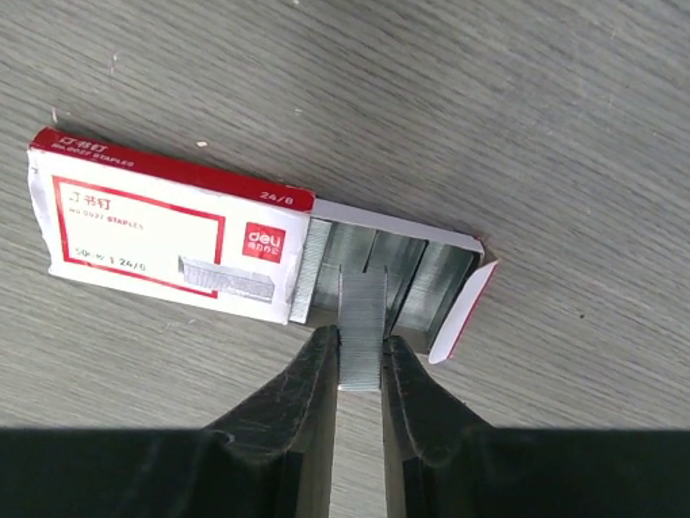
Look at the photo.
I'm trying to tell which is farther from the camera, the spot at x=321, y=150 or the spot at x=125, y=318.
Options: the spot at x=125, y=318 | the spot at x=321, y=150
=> the spot at x=125, y=318
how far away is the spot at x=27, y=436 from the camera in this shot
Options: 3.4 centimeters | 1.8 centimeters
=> 3.4 centimeters
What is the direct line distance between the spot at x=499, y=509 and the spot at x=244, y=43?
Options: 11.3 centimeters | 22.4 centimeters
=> 11.3 centimeters
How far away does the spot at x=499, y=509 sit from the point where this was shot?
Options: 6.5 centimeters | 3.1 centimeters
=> 3.1 centimeters
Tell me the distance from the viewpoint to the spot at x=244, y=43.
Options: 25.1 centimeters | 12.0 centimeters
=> 12.0 centimeters
